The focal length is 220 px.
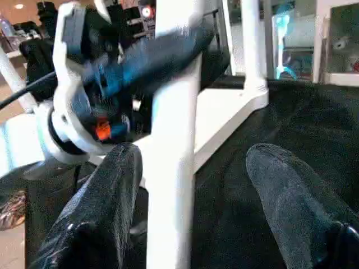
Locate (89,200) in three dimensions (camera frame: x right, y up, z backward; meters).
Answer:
(-0.027, -0.020, -0.067)

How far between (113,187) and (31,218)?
39.3 cm

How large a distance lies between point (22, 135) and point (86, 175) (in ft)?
0.893

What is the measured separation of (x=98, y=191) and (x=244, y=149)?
37.5 cm

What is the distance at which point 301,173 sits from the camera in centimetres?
7.8

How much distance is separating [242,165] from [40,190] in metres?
0.396

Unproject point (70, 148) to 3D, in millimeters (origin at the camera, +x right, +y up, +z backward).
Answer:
(-99, -11, -202)

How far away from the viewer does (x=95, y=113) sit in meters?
0.164

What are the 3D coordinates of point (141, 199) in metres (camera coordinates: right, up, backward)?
(-0.062, -0.105, -0.367)

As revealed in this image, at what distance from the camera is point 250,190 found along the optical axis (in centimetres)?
32.6

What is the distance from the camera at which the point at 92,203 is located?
2.61 inches

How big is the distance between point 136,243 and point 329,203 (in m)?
0.278

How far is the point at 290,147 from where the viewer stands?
38.9 cm

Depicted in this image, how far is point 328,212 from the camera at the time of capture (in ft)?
0.205

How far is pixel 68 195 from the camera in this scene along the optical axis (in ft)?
1.339

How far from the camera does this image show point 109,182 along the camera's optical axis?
74 mm

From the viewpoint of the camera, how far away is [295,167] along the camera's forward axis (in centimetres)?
8.0

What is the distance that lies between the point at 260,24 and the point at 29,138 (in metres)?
0.452
